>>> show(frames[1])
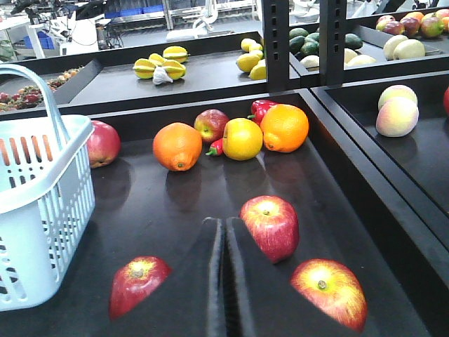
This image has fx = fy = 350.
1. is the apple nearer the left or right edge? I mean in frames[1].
right
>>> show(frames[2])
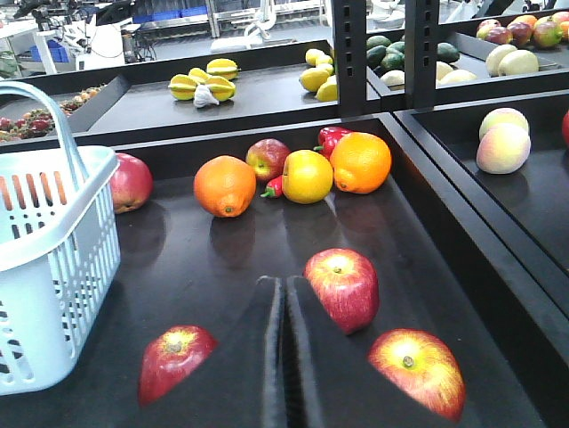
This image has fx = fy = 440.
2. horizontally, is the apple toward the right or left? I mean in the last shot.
right
